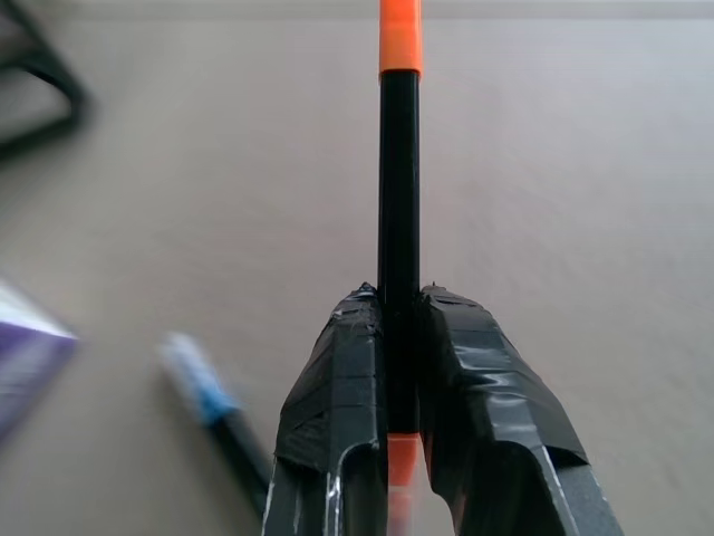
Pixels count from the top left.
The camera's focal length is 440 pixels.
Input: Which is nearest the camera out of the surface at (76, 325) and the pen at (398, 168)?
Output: The pen at (398, 168), it seems.
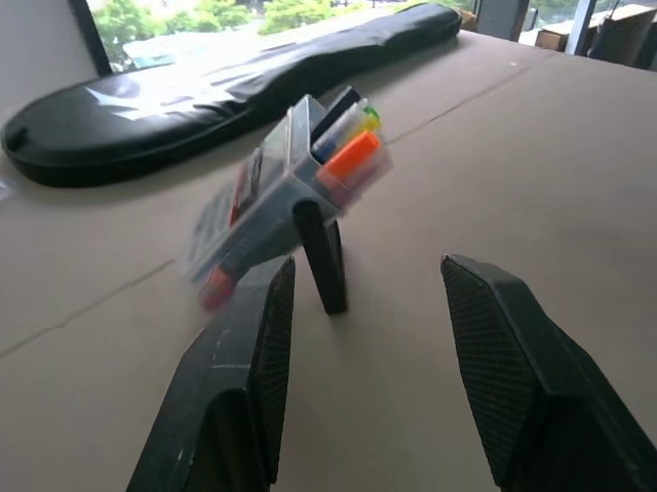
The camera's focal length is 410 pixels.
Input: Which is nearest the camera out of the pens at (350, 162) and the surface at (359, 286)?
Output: The pens at (350, 162), it seems.
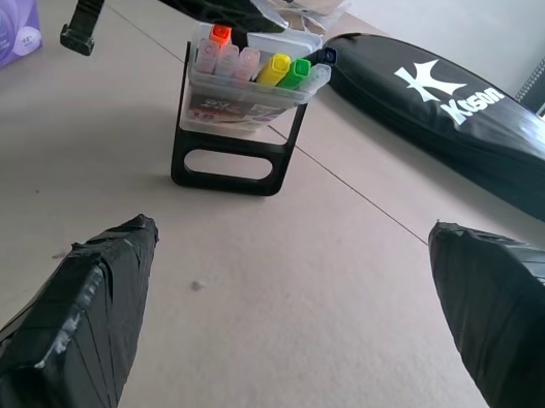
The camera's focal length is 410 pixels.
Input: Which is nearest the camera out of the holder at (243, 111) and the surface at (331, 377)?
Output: The surface at (331, 377), it seems.
